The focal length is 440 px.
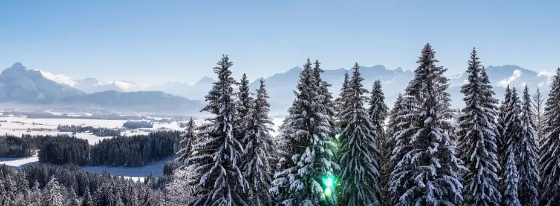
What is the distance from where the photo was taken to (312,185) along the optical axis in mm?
27098

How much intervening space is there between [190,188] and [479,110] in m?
20.1

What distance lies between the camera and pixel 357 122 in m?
28.5

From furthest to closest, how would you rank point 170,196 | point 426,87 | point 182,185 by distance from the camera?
point 170,196 → point 182,185 → point 426,87

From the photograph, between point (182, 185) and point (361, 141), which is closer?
point (361, 141)

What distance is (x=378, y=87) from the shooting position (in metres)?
30.5

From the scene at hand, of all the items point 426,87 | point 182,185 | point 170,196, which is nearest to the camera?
point 426,87

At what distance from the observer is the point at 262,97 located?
29170 mm

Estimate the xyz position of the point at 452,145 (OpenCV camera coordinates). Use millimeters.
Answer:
(10407, 2702, 25363)

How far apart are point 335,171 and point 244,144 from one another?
603cm

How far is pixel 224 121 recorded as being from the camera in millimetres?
28599

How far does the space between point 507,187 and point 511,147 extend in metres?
2.93

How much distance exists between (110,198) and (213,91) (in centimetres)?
5414

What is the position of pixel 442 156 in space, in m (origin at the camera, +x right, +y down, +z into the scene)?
(9.87, 3.34, 25.72)

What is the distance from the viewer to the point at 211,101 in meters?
29.1

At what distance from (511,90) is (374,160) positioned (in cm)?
1215

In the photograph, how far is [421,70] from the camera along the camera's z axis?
2644 centimetres

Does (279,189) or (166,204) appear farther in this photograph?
(166,204)

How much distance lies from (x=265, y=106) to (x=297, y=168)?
454 cm

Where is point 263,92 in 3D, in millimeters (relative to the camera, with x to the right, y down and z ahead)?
(-860, -709, 28902)

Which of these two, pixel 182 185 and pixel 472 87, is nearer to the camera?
pixel 472 87

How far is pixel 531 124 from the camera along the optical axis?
28156 mm

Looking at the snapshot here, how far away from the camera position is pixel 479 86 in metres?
27.0
